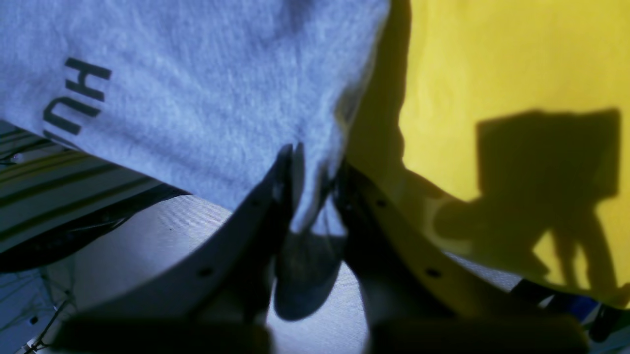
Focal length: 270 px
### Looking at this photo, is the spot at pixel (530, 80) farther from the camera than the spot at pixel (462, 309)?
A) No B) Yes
B)

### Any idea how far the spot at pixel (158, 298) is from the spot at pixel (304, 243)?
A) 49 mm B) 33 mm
A)

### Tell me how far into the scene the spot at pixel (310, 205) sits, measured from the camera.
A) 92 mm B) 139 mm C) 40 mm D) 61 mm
A)

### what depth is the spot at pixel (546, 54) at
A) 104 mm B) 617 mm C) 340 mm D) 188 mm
A)

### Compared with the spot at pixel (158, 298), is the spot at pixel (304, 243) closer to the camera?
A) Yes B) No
B)

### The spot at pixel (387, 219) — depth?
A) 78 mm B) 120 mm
A)

